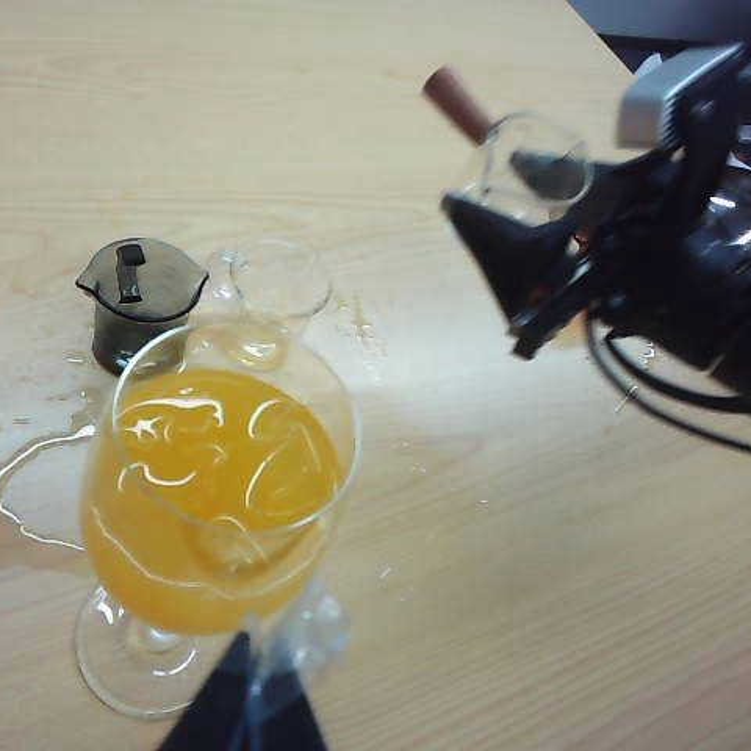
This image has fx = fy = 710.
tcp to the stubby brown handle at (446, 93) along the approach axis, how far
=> approximately 0.353 metres
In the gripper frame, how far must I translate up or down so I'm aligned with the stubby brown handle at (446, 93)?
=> up 0.027 metres
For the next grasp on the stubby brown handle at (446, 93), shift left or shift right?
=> right
